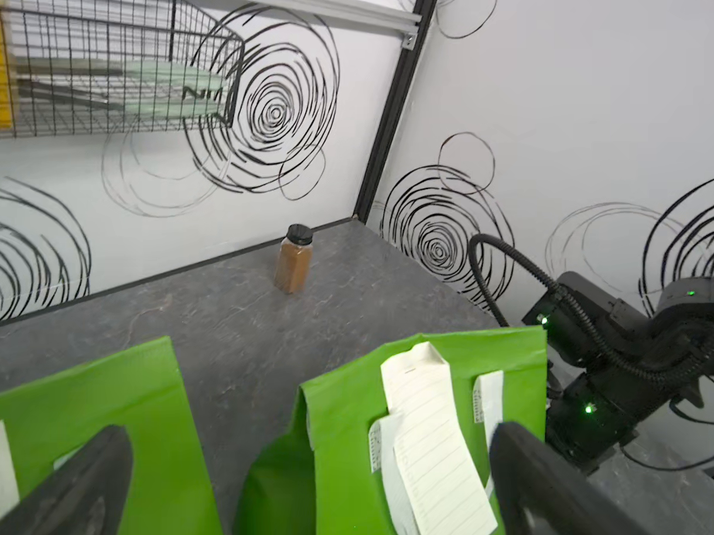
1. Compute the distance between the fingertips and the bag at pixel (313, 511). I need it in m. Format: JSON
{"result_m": 0.19}
